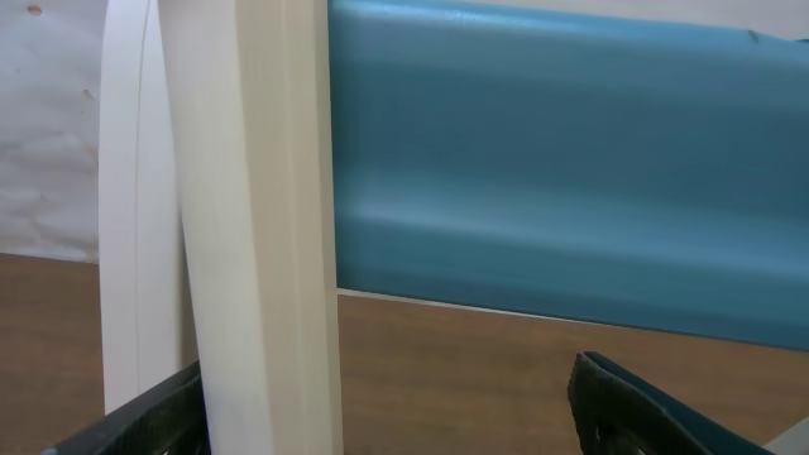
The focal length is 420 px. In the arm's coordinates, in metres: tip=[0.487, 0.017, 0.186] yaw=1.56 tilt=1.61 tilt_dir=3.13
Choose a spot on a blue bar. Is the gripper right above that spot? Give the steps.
Blue bar: at (570, 177)
Spot straight below the gripper: below the image
Gap right in the image ≈ 0.038 m
Gap up in the image ≈ 0.023 m
Image right, in the arm's axes = (cos(yaw), sin(yaw)) = (cos(1.56), sin(1.56)) = (0.011, 1.000)
Image up, in the arm's axes = (-sin(yaw), cos(yaw)) = (-1.000, 0.011)
Move = gap right × image right + gap up × image up = 0.038 × (0.011, 1.000) + 0.023 × (-1.000, 0.011) = (-0.023, 0.038) m
New position = tip + move = (0.487, 0.017) + (-0.023, 0.038) = (0.464, 0.055) m
Distance to move = √((-0.023)² + 0.038²) = 0.044 m
Lined up (within 0.02 m)? 0.044 ≥ 0.02, so no
